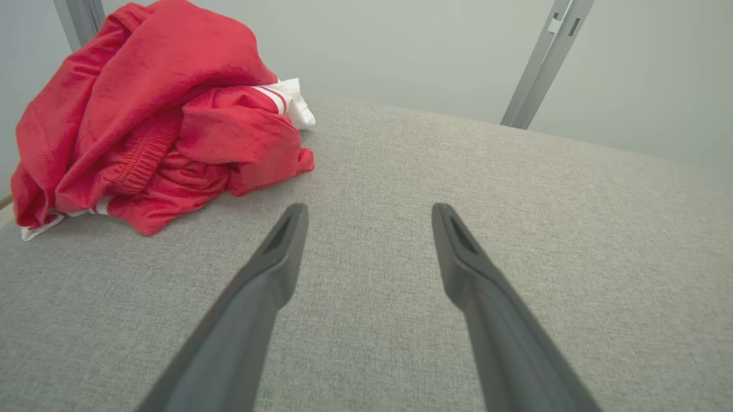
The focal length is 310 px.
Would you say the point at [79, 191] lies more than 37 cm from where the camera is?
nope
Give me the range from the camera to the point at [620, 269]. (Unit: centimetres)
26.5 cm
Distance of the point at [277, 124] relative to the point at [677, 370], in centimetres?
32.2 cm
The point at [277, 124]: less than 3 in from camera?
nope
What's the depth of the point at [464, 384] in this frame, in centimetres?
18.8 cm
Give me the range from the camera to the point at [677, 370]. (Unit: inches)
8.2 in
